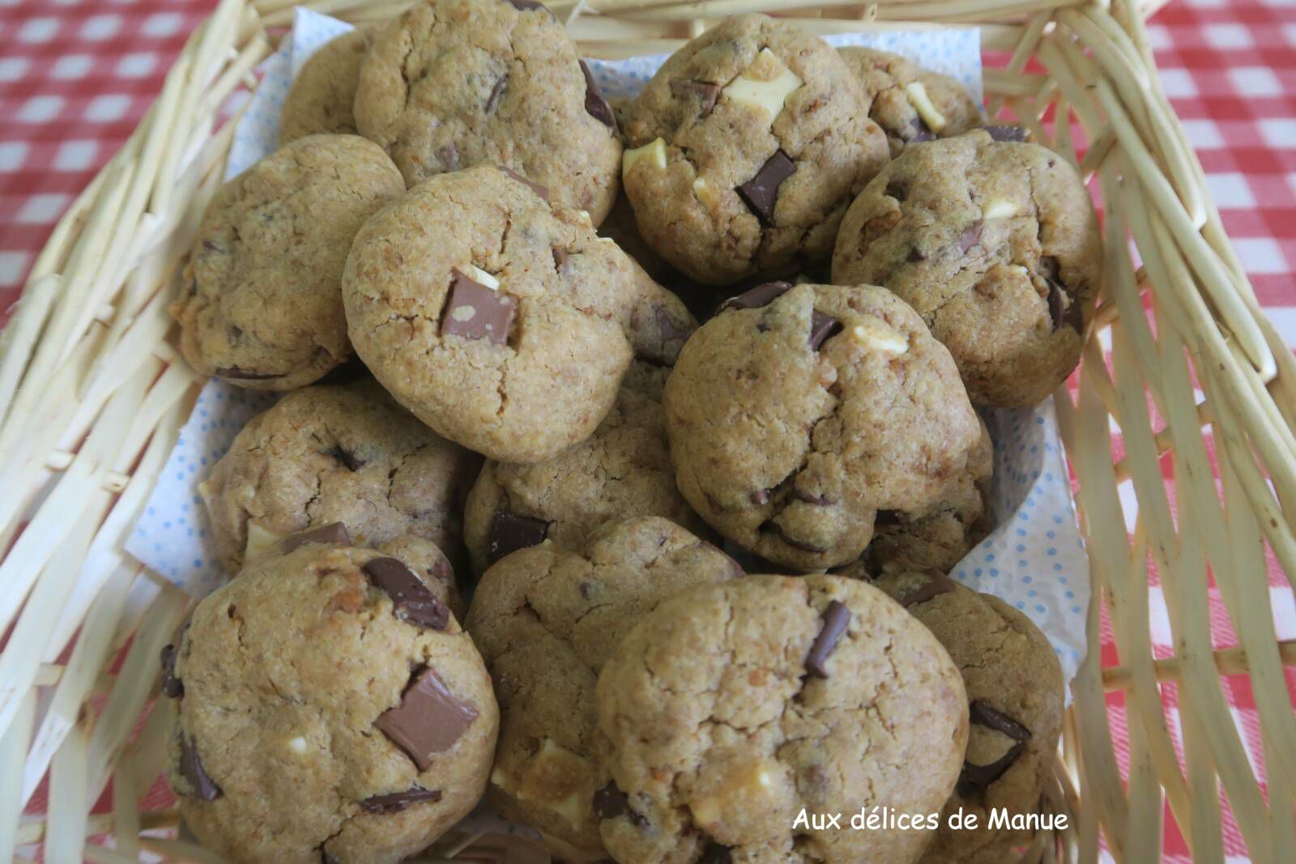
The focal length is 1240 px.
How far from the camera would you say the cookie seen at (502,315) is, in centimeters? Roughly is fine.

Approximately 26 cm

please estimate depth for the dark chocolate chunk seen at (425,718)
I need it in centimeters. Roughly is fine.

Approximately 23 cm

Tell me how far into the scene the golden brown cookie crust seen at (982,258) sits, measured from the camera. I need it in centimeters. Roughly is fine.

Approximately 28 cm

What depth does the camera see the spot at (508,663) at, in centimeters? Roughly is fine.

Approximately 26 cm

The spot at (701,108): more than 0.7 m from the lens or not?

No

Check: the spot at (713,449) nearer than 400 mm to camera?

Yes

